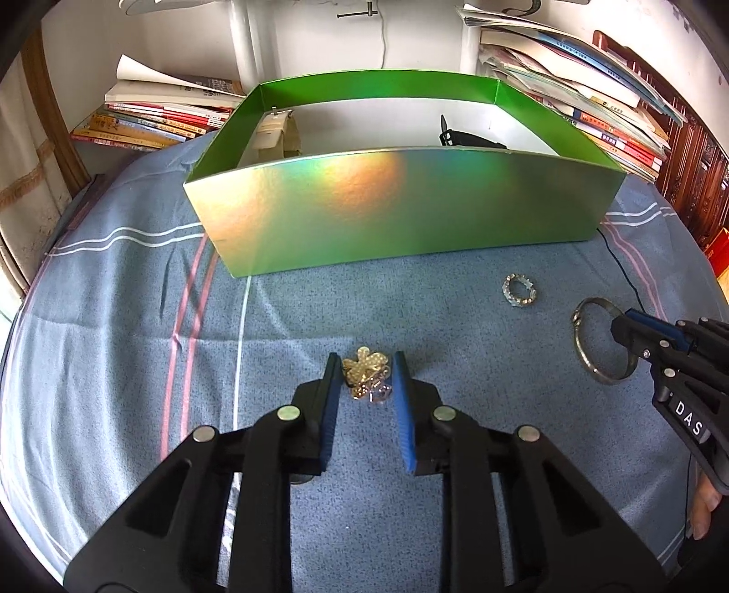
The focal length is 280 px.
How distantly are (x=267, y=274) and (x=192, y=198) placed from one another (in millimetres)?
69

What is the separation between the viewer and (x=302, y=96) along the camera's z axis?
23.8cm

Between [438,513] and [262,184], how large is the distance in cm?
16.3

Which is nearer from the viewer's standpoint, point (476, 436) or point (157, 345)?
point (476, 436)

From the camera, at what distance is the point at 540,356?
0.419ft

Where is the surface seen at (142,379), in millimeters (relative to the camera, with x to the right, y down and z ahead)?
(-132, 54, 122)

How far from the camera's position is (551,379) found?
119 millimetres

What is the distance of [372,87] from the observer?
239 mm

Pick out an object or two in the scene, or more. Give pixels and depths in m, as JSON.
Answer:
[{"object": "green box", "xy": [410, 205], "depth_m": 0.134}, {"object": "cream watch", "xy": [278, 132], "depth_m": 0.169}, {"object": "black clip", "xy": [460, 136], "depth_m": 0.228}]

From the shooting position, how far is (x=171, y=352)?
13.4cm

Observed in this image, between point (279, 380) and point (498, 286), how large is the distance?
0.134m

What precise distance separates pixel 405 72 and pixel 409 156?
0.678 ft

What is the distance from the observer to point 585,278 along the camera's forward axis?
15.7 centimetres

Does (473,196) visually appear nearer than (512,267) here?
Yes

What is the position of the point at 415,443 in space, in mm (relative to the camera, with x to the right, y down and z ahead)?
(14, 42, 68)

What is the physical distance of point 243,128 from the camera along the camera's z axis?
7.13 inches

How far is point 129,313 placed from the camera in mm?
146

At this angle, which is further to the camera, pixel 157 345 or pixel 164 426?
pixel 157 345
